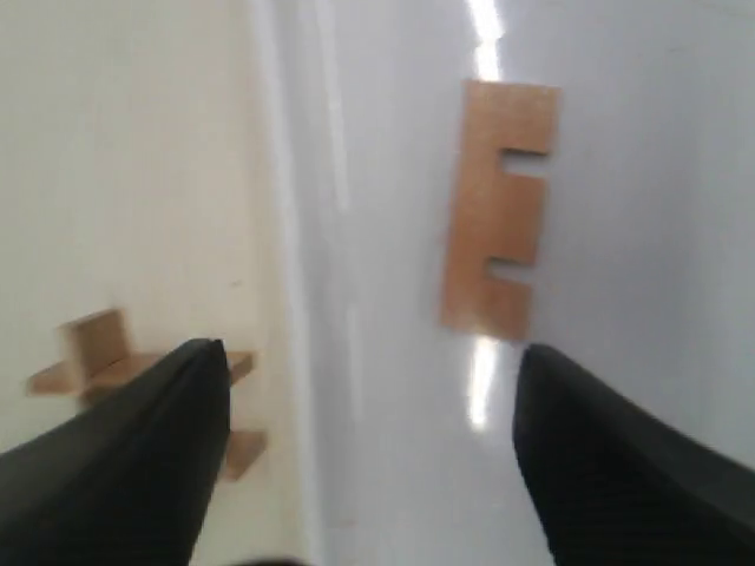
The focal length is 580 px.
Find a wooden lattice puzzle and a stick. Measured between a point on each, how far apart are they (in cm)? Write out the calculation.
Wooden lattice puzzle: at (104, 355), depth ≈ 21.1 cm
Stick: at (498, 209), depth ≈ 17.1 cm
Difference across the image ≈ 14.3 cm
Depth difference = 21.1 - 17.1 = 4.0 cm
Total distance = sqrt(difference across the image^2 + depth difference^2) = sqrt(14.3^2 + 4.0^2) = 14.8 cm
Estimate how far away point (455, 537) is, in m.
0.20
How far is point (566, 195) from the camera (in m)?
0.17
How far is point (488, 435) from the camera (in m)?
0.19
